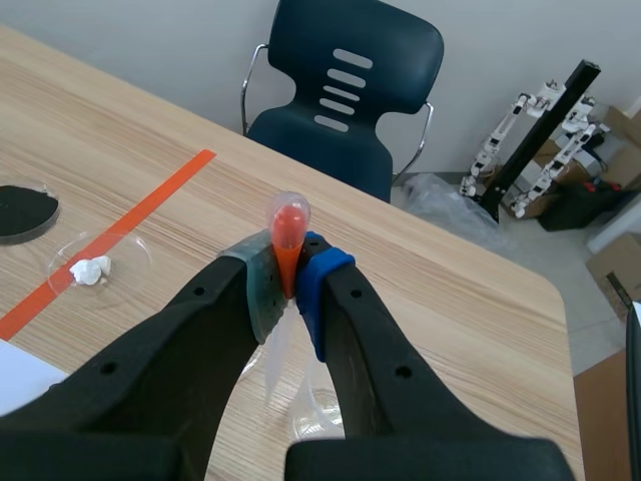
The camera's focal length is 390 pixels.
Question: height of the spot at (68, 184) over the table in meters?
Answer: Approx. 0.000 metres.

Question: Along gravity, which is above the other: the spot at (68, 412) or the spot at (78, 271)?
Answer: The spot at (68, 412).

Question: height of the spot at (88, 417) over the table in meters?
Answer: Approx. 0.296 metres.

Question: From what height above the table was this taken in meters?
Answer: Approx. 0.360 metres.

